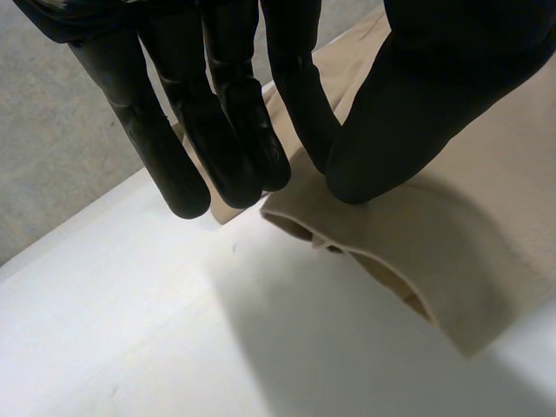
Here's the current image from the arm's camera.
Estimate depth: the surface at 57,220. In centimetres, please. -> 67.1 centimetres
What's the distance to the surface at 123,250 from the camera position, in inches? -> 19.8 inches
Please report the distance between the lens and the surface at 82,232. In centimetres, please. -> 60.3 centimetres
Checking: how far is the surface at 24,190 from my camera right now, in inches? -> 25.0 inches
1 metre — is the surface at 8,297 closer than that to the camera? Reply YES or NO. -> YES
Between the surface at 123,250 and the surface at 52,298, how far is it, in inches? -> 4.8 inches
